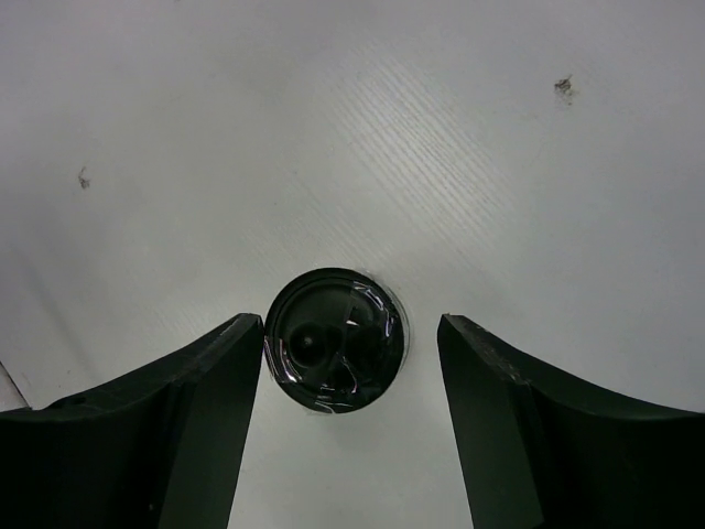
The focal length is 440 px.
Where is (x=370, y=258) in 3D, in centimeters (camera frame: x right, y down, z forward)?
(1.5, -0.3, 29.2)

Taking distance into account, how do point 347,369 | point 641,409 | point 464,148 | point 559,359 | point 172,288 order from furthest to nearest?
point 172,288 → point 464,148 → point 559,359 → point 347,369 → point 641,409

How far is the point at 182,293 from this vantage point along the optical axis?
311 mm

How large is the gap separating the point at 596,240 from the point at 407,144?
0.136 meters

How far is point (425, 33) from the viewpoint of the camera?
0.989ft

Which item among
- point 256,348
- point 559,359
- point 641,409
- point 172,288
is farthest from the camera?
point 172,288

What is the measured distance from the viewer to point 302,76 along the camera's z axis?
31.3 centimetres

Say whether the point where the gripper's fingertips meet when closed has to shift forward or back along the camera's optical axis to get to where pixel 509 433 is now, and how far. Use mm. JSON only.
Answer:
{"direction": "back", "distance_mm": 66}

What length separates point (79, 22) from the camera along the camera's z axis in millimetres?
348

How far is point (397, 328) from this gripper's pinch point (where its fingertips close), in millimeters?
42

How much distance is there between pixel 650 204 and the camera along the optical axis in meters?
0.268

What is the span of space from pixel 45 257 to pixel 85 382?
0.335 feet

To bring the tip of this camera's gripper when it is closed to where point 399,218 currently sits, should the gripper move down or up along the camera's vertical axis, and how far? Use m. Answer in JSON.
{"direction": "up", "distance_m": 0.050}

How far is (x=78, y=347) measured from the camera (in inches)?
12.60

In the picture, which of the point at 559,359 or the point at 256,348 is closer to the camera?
the point at 256,348

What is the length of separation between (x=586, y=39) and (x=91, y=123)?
365 mm

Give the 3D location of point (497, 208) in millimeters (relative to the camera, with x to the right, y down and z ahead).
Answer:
(97, -35, 282)

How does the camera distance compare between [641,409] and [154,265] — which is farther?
[154,265]

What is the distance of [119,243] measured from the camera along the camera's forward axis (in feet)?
1.059

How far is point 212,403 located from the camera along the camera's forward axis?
100 mm

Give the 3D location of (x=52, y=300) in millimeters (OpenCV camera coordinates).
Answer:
(-226, 29, 327)

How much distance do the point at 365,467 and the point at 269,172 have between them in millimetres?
210

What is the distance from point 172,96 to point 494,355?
12.57 inches

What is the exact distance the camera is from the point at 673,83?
0.273 metres

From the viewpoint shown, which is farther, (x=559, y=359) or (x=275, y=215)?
(x=275, y=215)

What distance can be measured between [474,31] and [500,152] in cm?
8.8

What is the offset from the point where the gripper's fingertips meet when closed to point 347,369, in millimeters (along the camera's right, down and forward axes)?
(-1, 23, 27)
